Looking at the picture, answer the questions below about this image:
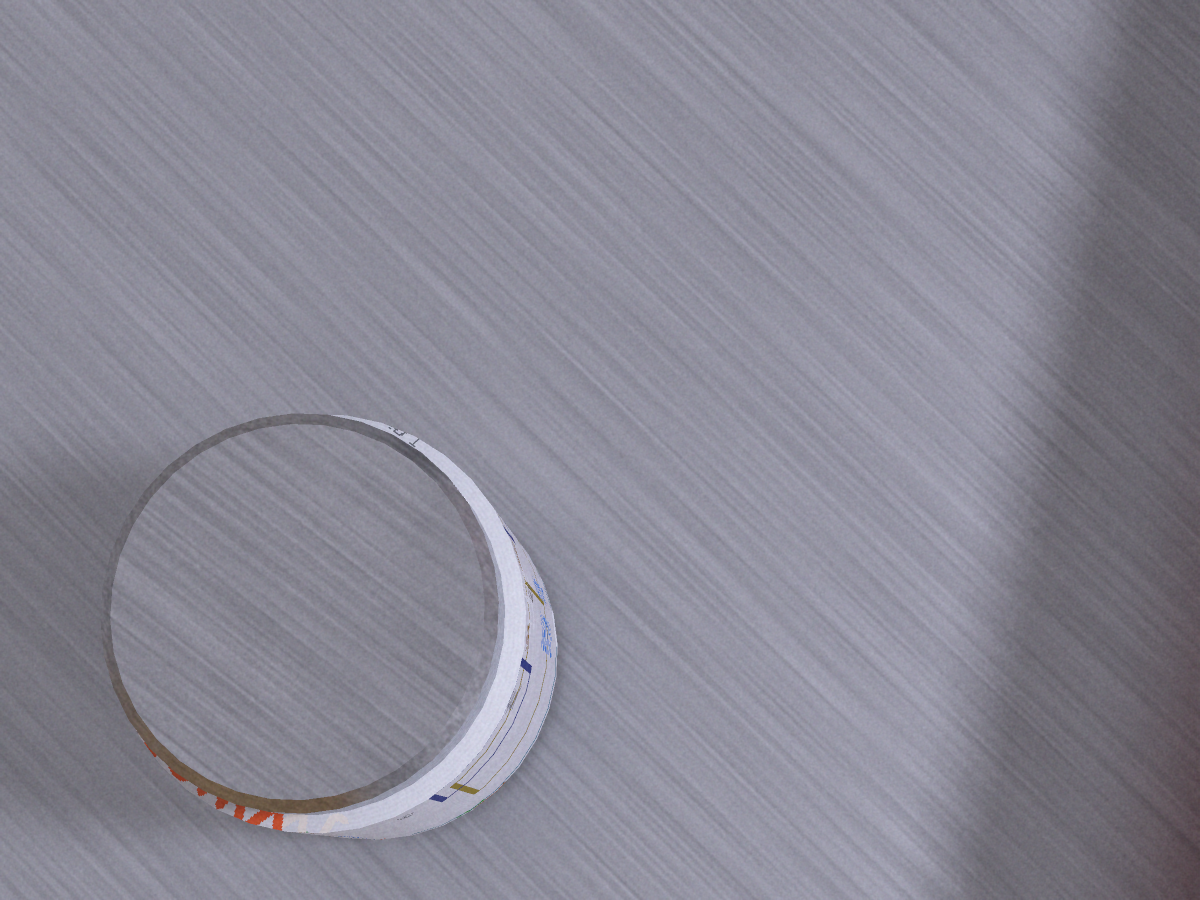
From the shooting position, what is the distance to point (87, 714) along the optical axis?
56.0cm

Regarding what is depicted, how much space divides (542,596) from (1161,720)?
0.12 meters

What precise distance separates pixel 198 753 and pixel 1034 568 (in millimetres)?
172

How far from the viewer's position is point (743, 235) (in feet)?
1.85

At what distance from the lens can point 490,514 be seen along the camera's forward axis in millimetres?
482

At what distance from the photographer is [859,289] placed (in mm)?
563

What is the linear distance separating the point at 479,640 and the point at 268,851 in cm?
11.3

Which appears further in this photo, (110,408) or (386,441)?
(110,408)

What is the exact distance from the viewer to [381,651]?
0.46 meters

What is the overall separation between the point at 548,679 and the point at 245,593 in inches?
3.42

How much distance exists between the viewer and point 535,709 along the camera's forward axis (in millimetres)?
524

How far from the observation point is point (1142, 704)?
54.8 centimetres

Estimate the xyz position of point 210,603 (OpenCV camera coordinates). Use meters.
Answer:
(-0.061, 0.024, 0.463)

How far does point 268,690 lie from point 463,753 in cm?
3.5

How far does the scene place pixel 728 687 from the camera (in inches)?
21.78

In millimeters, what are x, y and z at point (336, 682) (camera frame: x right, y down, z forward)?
(-41, 36, 460)

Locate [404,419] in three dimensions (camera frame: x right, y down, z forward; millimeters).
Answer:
(-37, -6, 564)

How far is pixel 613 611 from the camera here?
21.91 inches

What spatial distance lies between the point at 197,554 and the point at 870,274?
0.16 metres

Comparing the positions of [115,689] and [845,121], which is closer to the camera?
[115,689]

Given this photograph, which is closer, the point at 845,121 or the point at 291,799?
the point at 291,799
